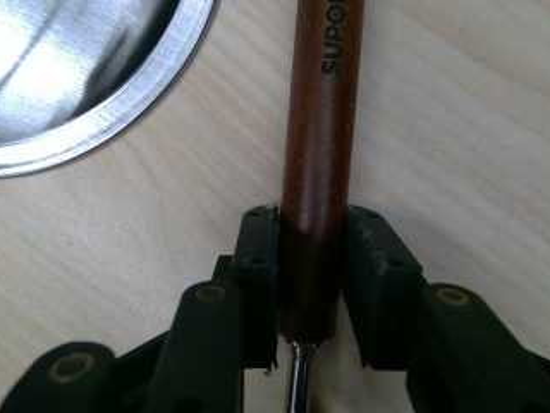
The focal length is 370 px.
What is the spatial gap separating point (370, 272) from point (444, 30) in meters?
0.08

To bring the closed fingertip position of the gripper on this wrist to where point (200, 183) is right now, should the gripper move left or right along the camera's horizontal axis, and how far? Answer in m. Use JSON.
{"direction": "left", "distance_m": 0.031}

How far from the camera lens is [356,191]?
0.366ft

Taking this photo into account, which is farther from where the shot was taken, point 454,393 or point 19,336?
point 19,336

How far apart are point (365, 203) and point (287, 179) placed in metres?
0.04

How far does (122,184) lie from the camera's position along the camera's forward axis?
11.3 cm

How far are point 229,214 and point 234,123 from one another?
2.7 centimetres

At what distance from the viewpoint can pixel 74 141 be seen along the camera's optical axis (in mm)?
112

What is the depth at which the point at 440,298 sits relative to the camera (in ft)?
0.21

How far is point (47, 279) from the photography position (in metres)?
0.11

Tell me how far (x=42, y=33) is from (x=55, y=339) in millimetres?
94

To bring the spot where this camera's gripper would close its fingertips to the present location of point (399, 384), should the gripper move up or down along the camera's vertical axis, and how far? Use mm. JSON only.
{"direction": "down", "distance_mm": 47}

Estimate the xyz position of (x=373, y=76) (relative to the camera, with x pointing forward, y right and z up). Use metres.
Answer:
(0.111, 0.029, 0.039)

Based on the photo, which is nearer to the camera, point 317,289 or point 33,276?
point 317,289

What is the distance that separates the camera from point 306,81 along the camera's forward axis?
0.264 feet

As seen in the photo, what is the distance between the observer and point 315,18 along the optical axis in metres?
0.08

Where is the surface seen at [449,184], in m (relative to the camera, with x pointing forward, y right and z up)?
(0.111, 0.052, 0.006)

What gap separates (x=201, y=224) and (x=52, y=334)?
0.06 m

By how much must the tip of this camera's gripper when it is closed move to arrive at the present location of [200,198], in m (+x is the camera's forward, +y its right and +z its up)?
(0.000, -0.031, 0.009)

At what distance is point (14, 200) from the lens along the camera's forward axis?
114 millimetres

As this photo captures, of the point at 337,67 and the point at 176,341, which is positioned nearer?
the point at 176,341

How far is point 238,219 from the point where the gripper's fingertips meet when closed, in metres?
0.02

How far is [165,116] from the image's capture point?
0.370ft

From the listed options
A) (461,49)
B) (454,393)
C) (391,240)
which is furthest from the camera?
(461,49)

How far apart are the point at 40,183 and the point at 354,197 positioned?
0.10m

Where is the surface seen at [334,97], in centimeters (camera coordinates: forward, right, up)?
(8.0, 1.3, 2.3)

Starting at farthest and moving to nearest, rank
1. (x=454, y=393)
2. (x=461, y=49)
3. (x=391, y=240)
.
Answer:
(x=461, y=49), (x=391, y=240), (x=454, y=393)
